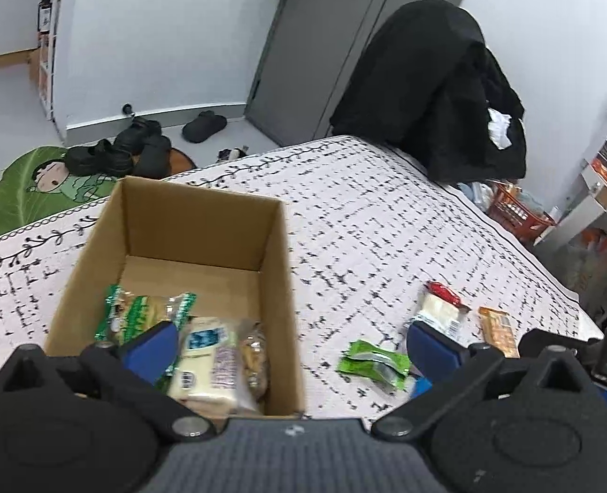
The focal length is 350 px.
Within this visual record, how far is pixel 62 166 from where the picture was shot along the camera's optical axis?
0.956m

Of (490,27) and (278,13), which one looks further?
(278,13)

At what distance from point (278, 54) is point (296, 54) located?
0.115m

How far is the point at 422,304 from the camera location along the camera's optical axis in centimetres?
39.3

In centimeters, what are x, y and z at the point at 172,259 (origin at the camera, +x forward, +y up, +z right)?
(32.9, -1.3, -12.9)

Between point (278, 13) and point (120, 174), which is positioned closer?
point (120, 174)

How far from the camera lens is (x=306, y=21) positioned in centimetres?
125.7

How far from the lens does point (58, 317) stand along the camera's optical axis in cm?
16.5

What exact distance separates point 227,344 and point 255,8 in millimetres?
1482

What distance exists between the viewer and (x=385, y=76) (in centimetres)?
63.3

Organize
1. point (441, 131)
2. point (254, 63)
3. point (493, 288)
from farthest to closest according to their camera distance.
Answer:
point (254, 63), point (441, 131), point (493, 288)

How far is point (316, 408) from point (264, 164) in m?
0.358

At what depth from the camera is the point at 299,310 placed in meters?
0.351

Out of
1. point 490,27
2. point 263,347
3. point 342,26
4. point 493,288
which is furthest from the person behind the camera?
point 342,26

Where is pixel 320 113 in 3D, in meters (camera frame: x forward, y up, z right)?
(1.373, 0.548, 0.074)

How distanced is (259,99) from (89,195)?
962mm

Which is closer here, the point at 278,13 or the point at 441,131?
the point at 441,131

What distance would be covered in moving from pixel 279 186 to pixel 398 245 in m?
0.187

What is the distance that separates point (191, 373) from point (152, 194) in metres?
0.161

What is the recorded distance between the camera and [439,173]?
640 millimetres

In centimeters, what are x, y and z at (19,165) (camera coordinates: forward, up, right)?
(88.3, 27.4, -97.3)

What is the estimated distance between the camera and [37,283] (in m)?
0.258

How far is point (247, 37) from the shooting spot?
1.325m
